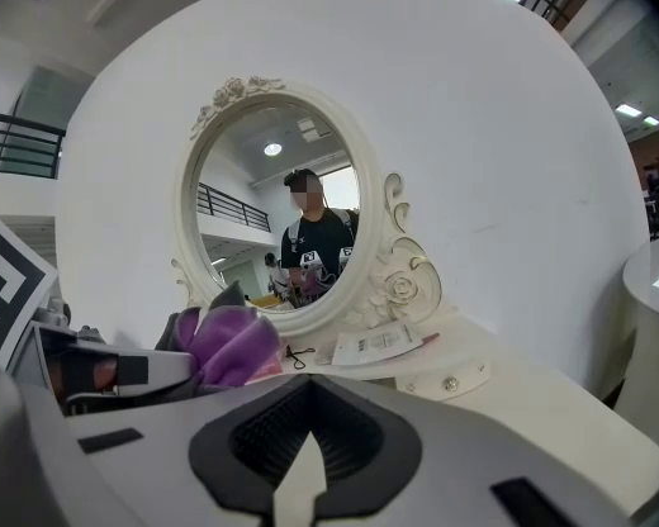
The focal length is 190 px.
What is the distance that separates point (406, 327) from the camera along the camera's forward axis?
1.106ft

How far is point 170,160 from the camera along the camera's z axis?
44.2 centimetres

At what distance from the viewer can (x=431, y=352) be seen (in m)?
0.276

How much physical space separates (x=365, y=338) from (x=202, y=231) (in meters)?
0.515

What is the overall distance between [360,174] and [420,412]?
1.295 feet

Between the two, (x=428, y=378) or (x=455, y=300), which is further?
(x=455, y=300)

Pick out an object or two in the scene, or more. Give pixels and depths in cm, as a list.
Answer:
- cloth (224, 347): 13.6 cm

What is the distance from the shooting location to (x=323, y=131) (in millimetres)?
419

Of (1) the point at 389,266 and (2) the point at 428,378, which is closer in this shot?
(2) the point at 428,378

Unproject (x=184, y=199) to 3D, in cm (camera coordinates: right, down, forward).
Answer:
(-40.6, -19.2, 44.8)

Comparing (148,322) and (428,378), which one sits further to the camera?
(148,322)

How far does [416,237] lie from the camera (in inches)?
16.23

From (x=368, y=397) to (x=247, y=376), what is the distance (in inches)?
4.49

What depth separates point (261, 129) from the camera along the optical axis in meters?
0.455

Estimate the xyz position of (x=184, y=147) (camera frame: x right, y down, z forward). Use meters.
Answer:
(-0.412, -0.352, 0.430)

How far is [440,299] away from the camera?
0.364 metres

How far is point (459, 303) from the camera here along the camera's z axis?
400mm

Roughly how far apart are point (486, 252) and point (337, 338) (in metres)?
0.399
